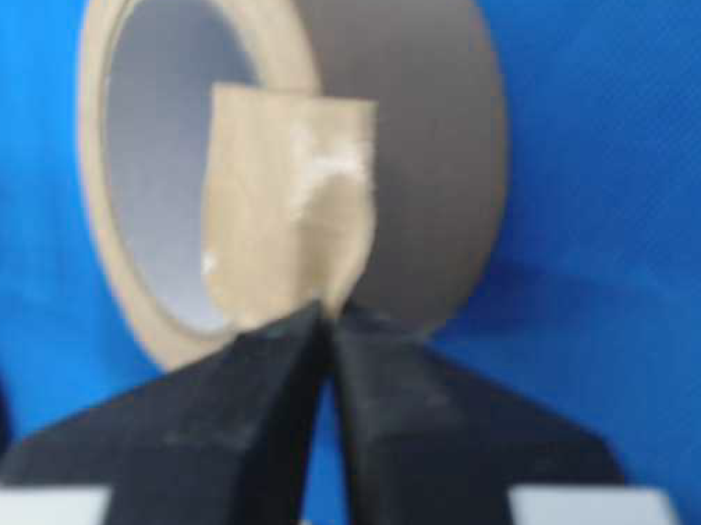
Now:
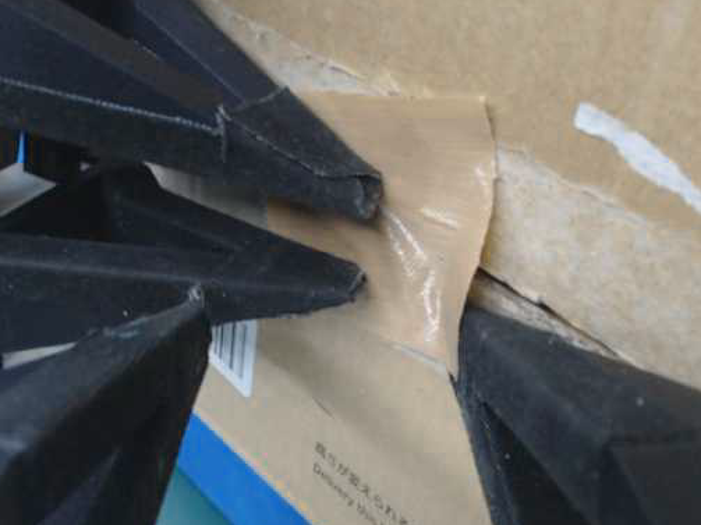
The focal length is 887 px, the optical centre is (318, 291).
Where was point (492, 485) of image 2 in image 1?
on the gripper
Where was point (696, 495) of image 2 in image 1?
on the gripper
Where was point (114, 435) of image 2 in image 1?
on the gripper
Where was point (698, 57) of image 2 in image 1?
out of view
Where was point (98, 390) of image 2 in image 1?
on the gripper
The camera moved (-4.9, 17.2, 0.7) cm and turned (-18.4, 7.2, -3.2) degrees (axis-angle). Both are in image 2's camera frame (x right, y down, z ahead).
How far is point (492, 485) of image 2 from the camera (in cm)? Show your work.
Same point in image 1: it moves with the camera, so can't triangulate
Depth ~ 13.8 cm
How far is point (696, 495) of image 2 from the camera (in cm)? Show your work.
Same point in image 1: it moves with the camera, so can't triangulate
Depth ~ 7.4 cm
